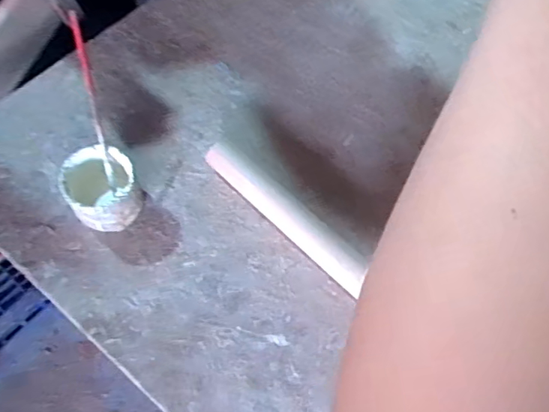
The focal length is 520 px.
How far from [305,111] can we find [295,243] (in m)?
0.215

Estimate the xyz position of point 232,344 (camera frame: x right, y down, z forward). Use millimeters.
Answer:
(-52, 171, 650)

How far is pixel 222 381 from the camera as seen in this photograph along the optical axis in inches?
24.96

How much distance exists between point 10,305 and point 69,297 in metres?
0.916

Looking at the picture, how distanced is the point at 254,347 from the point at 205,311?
77 millimetres

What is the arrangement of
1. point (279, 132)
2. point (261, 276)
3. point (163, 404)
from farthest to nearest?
point (279, 132) > point (261, 276) > point (163, 404)

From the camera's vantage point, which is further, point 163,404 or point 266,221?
point 266,221

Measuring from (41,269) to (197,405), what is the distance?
0.276m

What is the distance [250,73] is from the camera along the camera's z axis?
0.839 metres

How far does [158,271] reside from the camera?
0.690 metres

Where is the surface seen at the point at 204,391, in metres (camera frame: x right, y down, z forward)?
(-0.084, 0.223, 0.633)

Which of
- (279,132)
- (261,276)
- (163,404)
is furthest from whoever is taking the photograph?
(279,132)

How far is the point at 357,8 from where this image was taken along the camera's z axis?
3.012ft

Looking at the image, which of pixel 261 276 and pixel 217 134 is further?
pixel 217 134

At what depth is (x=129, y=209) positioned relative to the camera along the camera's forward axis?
2.235 ft

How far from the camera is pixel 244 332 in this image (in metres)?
0.659

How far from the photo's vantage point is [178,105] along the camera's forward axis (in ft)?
2.685

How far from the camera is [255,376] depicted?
634 millimetres

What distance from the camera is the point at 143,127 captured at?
0.796m

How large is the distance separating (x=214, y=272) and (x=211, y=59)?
0.368 metres

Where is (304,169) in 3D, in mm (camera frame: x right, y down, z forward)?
(42, -52, 737)

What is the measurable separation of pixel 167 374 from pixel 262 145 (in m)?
0.332

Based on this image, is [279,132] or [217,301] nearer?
[217,301]
